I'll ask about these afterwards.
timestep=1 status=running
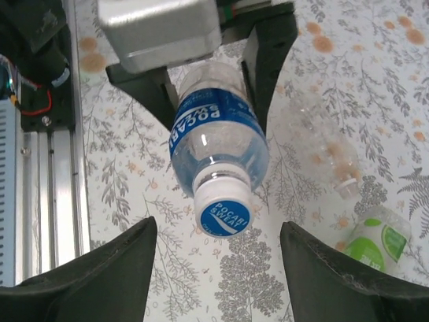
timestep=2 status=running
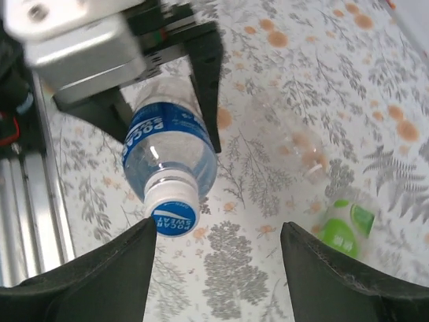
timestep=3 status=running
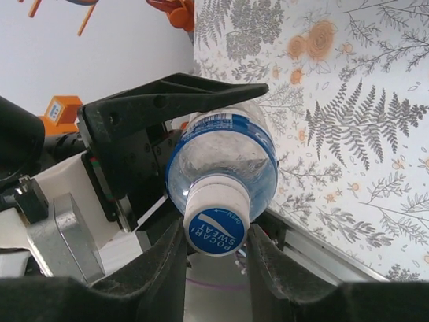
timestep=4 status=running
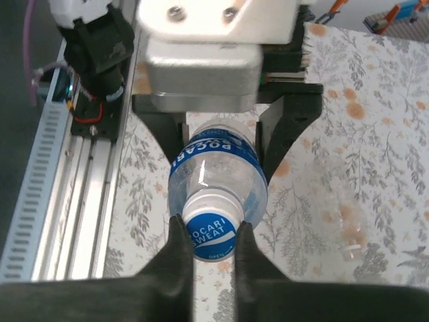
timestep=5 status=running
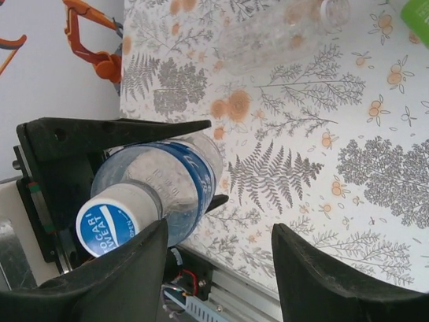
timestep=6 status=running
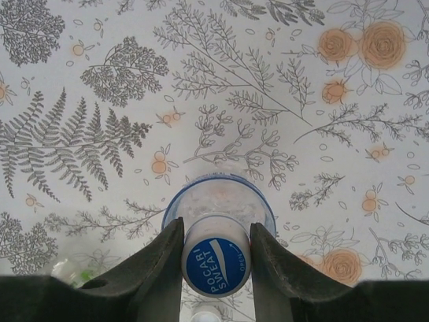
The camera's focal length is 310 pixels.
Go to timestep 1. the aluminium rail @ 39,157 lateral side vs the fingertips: Left
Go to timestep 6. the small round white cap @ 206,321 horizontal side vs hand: Left
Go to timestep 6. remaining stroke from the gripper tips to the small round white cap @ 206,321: 0.013 m
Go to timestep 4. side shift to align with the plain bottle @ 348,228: 0.209 m to the right
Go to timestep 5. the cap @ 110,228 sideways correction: 0.045 m to the left
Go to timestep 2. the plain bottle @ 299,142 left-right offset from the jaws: 0.128 m to the right
